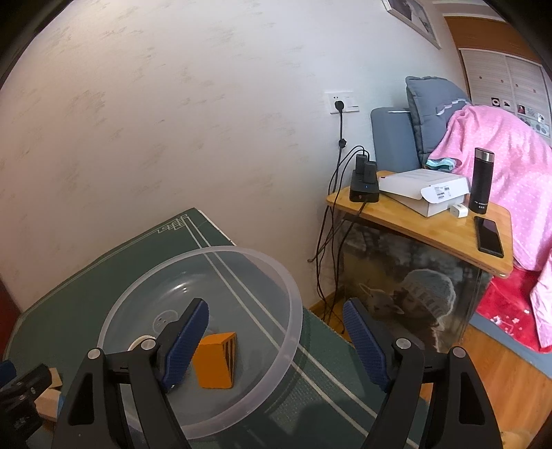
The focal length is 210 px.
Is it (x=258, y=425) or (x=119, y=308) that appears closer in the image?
(x=258, y=425)

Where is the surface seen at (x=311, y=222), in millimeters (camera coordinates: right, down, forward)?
(122, -73, 757)

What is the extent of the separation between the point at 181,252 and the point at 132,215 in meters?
0.25

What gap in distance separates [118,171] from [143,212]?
132 millimetres

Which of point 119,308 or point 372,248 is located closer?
point 119,308

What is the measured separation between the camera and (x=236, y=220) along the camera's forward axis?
0.61 metres

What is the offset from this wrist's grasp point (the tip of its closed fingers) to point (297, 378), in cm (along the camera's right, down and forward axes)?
(1.5, 6.9, 1.2)

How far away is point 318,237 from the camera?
2.618ft

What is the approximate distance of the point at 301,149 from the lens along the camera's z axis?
638mm

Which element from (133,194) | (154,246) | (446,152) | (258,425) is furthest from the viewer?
(446,152)

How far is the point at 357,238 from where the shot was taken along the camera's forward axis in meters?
0.67

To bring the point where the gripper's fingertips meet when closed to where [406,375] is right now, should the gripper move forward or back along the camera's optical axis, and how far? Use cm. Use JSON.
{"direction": "back", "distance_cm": 7.8}

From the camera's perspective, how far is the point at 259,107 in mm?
523

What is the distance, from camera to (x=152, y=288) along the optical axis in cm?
23.8

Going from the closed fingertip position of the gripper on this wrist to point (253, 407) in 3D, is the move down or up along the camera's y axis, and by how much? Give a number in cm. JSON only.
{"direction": "down", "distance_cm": 6.2}

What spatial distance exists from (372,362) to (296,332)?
0.257ft

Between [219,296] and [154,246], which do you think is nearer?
[219,296]

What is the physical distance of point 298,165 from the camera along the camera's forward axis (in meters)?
0.65

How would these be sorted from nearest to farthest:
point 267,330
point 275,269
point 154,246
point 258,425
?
point 258,425 → point 267,330 → point 275,269 → point 154,246

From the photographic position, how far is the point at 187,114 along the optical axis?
0.44m

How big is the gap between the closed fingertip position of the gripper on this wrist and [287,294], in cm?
5.2

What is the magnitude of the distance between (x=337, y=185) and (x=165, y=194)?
59.1 cm

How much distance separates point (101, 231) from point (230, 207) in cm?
38.1

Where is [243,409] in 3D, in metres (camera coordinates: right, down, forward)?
(-0.020, 0.100, 0.098)

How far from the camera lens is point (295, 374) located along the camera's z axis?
0.14m

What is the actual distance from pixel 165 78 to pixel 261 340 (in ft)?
1.99

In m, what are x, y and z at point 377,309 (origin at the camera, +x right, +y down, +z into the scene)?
(0.385, 0.254, 0.724)
